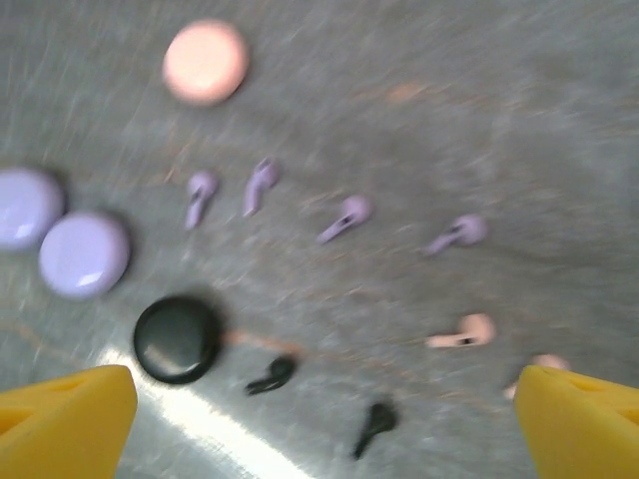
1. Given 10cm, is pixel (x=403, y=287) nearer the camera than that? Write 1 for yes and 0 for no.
0
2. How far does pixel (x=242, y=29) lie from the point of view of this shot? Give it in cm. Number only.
25.7
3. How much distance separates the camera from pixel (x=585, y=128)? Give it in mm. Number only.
227
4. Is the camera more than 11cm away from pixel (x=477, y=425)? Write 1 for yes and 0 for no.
1
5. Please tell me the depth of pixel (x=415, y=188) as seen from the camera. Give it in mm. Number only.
229
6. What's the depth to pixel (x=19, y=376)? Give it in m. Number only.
0.231
